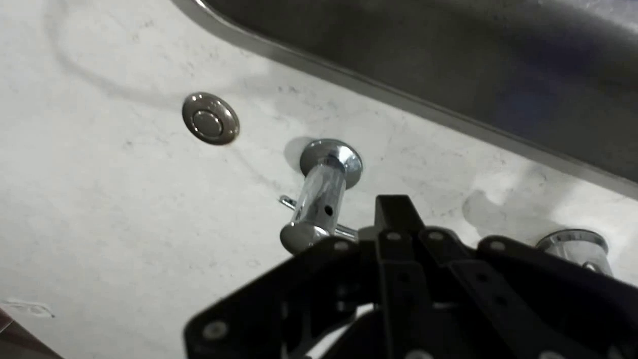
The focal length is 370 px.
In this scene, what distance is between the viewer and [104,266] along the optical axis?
497 mm

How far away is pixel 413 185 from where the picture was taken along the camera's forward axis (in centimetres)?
29.2

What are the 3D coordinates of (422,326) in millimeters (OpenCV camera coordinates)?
(22, 31, 78)

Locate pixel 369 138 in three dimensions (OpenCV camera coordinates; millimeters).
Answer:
(37, -30, 272)

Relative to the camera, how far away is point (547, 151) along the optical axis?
0.27m

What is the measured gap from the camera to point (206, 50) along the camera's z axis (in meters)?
0.26

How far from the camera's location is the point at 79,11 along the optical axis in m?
0.26

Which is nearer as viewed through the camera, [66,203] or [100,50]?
[100,50]

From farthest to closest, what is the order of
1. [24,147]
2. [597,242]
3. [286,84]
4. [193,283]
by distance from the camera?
[193,283]
[24,147]
[597,242]
[286,84]

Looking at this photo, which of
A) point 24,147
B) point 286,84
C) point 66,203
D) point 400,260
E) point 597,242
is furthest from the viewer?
point 66,203

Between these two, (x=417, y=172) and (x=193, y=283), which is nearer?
(x=417, y=172)

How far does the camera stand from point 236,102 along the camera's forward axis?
0.911ft

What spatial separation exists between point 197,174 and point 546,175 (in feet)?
0.92

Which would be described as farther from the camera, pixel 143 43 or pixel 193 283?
pixel 193 283

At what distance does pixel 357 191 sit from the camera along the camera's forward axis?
0.31 m

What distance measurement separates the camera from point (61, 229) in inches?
17.96

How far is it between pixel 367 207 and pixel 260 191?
9.6 cm

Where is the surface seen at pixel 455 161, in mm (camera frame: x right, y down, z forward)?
(98, -13, 269)

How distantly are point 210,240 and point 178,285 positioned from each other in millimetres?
125

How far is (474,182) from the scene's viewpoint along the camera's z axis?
27.7 centimetres

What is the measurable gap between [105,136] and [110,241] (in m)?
0.17

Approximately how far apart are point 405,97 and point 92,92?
9.68 inches

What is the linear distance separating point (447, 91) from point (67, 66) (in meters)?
0.29
